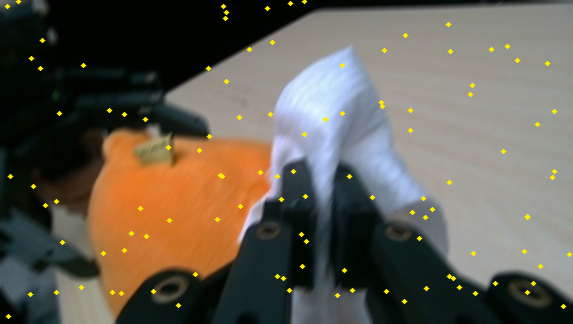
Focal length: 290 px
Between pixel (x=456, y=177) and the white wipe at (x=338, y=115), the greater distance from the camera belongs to pixel (x=456, y=177).
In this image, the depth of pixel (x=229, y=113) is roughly 15.3 inches.
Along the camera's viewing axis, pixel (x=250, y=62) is 20.4 inches out.
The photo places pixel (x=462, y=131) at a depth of 9.4 inches.
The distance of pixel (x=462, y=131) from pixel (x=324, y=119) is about 8.3 inches.
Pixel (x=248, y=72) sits 19.1 inches from the camera.
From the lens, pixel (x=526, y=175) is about 7.6 inches away.
